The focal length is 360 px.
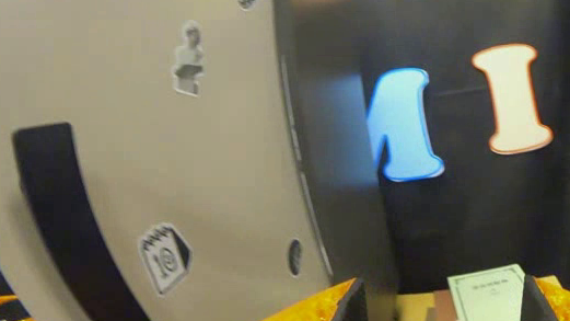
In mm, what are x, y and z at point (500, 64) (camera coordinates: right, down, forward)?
(498, -268, 688)

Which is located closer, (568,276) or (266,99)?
(266,99)

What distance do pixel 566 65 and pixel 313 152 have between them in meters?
0.72

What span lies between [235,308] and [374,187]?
1.556ft

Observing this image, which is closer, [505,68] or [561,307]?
[561,307]

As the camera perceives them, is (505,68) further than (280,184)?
Yes

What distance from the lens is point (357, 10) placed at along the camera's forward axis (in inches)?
30.91

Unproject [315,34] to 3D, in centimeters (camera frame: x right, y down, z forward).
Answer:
(3.1, -18.9, 44.7)

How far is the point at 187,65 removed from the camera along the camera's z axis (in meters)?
0.25

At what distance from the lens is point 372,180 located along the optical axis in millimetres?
659

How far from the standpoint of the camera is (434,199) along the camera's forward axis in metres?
0.78

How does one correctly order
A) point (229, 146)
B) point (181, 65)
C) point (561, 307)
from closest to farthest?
1. point (561, 307)
2. point (181, 65)
3. point (229, 146)

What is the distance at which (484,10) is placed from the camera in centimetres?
68.8

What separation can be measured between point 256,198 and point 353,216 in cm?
24.8

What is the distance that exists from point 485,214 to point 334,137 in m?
0.52

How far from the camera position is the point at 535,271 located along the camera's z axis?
71.7 cm

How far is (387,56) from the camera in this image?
0.78 metres

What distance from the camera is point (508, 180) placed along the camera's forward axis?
0.71 meters

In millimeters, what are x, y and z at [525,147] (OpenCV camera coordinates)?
(567, -32, 689)

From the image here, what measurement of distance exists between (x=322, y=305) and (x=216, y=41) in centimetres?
24.3

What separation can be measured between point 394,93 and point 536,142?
38.2 centimetres

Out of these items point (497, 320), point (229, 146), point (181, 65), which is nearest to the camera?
point (181, 65)

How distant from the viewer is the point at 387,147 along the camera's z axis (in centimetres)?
78.8
